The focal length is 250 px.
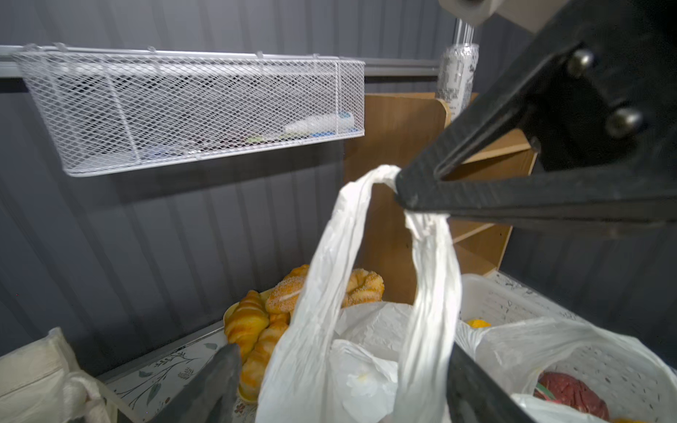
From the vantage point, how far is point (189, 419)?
0.064 meters

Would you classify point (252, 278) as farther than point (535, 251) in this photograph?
No

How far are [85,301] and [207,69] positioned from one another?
41.3cm

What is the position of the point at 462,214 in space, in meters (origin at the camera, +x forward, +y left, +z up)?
(0.085, -0.043, -0.001)

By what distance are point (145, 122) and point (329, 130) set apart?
24.3 cm

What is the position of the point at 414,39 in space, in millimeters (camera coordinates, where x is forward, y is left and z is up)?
(571, -175, 369)

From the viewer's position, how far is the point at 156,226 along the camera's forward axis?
426 millimetres

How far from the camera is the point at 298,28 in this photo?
434 mm

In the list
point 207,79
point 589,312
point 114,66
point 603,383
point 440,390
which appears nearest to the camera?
point 440,390

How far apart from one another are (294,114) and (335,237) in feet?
1.084

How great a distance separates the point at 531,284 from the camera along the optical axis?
2.089 ft

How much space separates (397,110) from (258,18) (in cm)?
26.3

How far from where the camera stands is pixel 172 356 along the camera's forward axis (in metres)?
0.460

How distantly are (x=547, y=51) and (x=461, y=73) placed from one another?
37.6cm

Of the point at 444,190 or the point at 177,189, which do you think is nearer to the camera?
the point at 444,190

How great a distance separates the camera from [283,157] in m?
0.505

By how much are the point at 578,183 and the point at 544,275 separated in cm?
71.6

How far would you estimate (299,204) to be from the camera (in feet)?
1.856

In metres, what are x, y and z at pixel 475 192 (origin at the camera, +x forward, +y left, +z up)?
(0.082, -0.046, 0.006)

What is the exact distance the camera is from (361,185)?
0.104 meters

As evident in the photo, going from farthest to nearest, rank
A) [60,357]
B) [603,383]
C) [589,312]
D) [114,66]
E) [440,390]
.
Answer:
1. [589,312]
2. [603,383]
3. [114,66]
4. [60,357]
5. [440,390]

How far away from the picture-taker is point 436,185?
0.089 metres

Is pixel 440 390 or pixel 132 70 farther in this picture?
pixel 132 70
